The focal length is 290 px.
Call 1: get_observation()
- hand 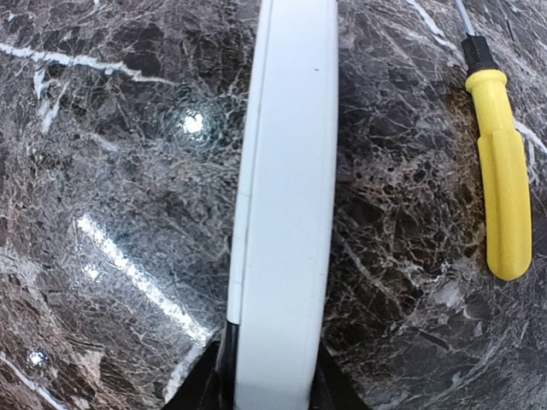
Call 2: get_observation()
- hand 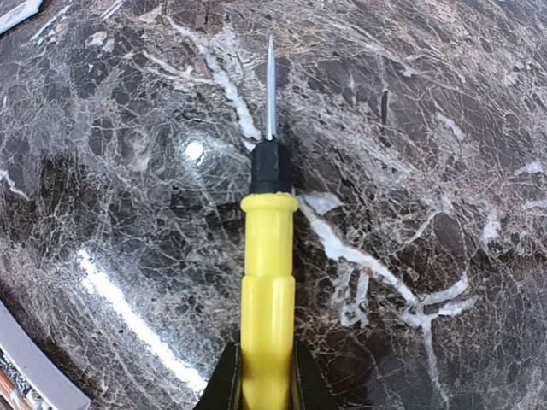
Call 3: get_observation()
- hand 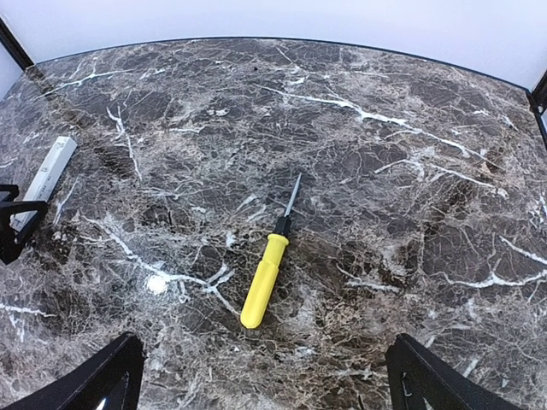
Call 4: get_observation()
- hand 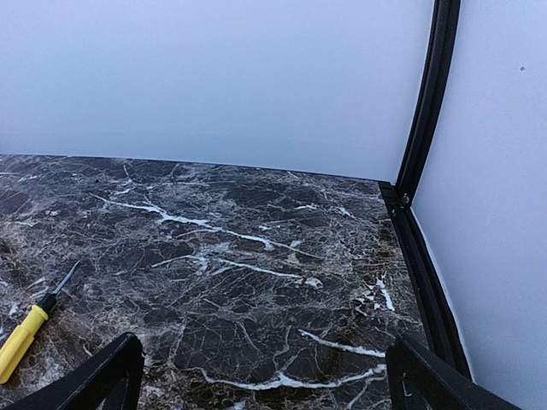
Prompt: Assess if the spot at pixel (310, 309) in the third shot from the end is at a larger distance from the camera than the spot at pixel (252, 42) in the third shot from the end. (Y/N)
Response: N

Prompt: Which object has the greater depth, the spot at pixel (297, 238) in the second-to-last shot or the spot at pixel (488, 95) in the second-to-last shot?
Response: spot at pixel (488, 95) in the second-to-last shot

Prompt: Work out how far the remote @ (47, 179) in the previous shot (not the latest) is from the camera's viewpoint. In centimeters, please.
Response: 31.6

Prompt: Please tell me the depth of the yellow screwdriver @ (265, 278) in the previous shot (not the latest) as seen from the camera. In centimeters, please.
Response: 23.4

